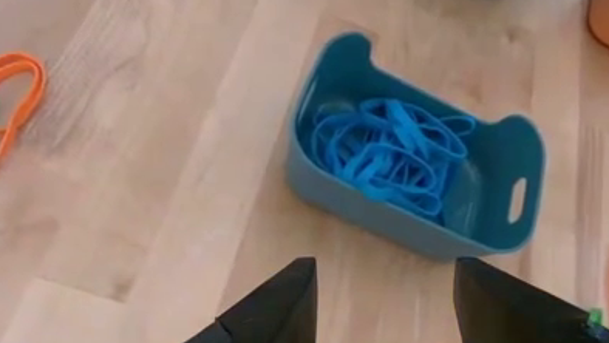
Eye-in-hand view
The camera is separated from pixel x=360, y=62 by 32 cm.
Checking pixel x=181, y=147 against pixel x=445, y=95, the one with less depth is pixel x=181, y=147.
Out of pixel x=107, y=300 and pixel x=472, y=119, the one further from the camera is pixel x=472, y=119.
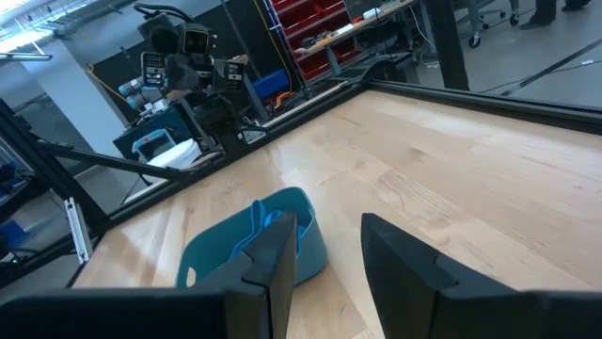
The camera is separated from pixel x=388, y=129 by 53 cm.
Checking pixel x=349, y=158 against pixel x=347, y=95, the one with less depth is pixel x=349, y=158.
Out of pixel x=219, y=163 and pixel x=52, y=135, the one further from the camera is pixel x=52, y=135.
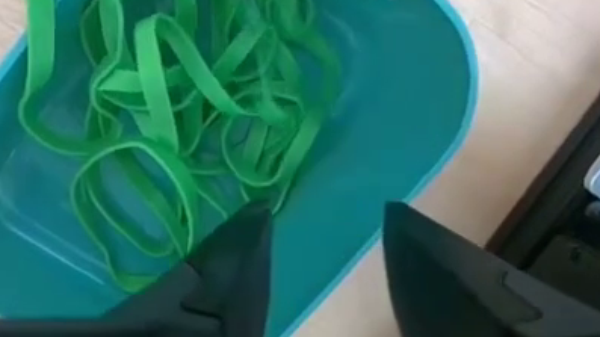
The camera is separated from pixel x=290, y=73 by 16 cm.
Checking pixel x=555, y=274 against pixel x=482, y=324, the one with less depth is pixel x=482, y=324.
Out of pixel x=321, y=250 and pixel x=440, y=204, the one further from the camera is pixel x=440, y=204.
